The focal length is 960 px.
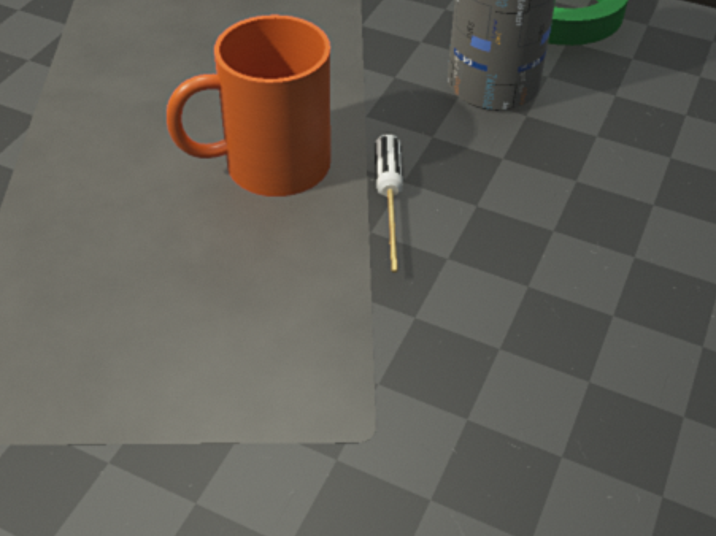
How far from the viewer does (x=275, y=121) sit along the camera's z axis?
601mm

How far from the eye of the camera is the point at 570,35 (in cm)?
76.8

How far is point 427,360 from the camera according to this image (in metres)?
0.560

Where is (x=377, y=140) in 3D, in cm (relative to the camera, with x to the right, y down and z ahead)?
(1.3, -9.0, 67.2)

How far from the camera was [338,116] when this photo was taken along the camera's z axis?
70.9cm

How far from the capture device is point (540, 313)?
1.919 feet

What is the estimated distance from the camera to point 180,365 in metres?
0.555

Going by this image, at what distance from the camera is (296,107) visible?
0.597 metres

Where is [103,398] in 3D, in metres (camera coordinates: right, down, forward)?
(-0.142, 0.073, 0.539)

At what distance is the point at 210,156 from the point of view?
64.3 cm

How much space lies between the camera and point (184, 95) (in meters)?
0.600

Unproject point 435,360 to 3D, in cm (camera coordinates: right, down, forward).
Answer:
(4.5, 5.4, 56.0)
